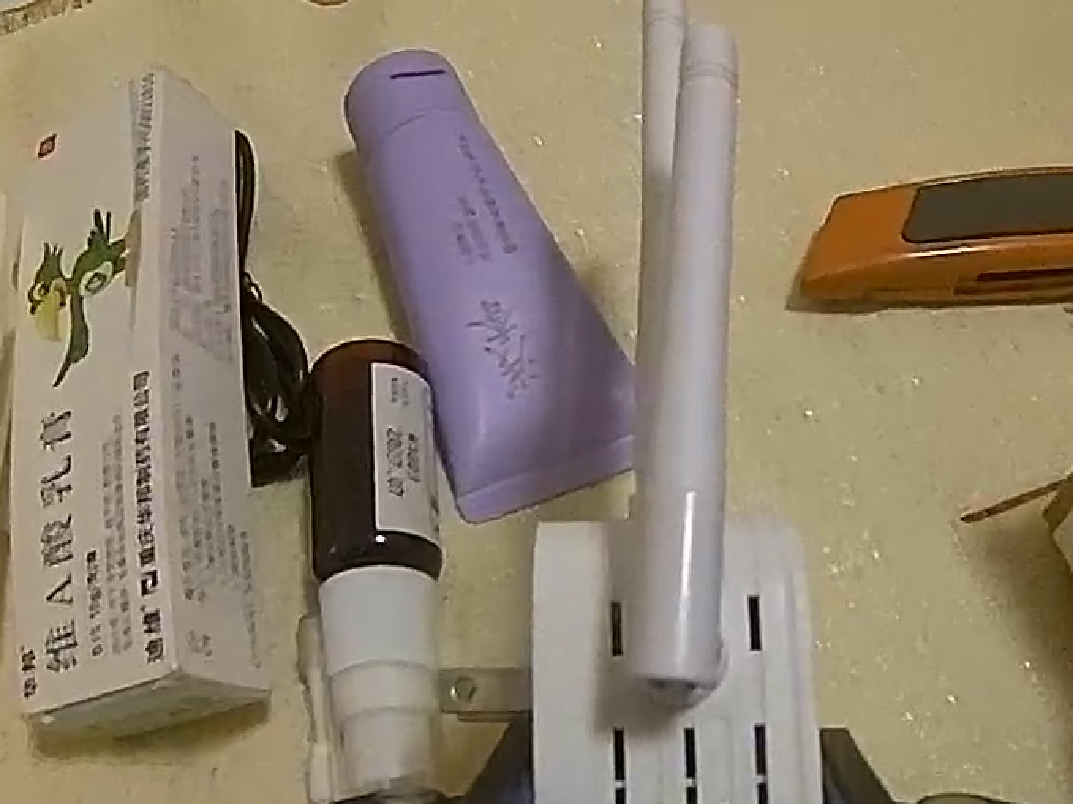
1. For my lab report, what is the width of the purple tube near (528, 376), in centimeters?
My estimate is 3.4 centimetres.
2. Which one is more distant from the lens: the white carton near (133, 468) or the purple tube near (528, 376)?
The purple tube, I'd say.
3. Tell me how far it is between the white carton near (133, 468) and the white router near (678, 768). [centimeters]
That's roughly 11.0 centimetres.
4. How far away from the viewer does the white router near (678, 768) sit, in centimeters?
Roughly 12.8 centimetres.
